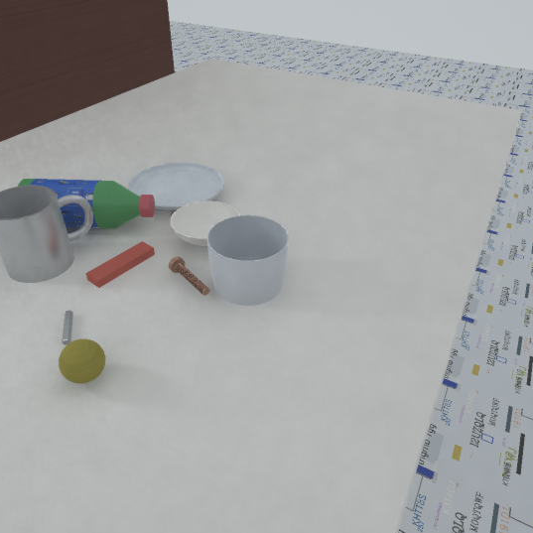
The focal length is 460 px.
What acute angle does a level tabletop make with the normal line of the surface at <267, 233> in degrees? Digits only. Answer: 2
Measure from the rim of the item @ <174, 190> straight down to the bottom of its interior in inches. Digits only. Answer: 0.5
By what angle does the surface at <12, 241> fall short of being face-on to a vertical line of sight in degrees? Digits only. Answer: 90
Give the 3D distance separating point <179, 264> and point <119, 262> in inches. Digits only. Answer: 2.9
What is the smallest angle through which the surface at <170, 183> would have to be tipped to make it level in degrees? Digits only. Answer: 0
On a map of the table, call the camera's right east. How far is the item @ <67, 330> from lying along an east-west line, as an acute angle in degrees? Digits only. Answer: 75
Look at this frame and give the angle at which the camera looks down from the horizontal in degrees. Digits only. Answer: 38
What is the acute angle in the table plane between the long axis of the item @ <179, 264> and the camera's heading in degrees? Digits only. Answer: 41
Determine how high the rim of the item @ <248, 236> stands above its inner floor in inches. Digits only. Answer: 2.2
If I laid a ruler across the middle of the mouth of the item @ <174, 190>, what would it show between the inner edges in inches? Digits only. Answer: 5.4
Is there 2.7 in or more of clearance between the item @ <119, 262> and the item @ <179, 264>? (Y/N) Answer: N.
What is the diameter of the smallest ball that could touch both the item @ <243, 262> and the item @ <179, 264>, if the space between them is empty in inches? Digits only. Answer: 0.3
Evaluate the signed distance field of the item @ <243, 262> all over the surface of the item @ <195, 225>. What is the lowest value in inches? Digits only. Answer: 0.9
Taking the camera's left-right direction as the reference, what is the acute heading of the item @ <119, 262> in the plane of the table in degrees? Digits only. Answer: 52
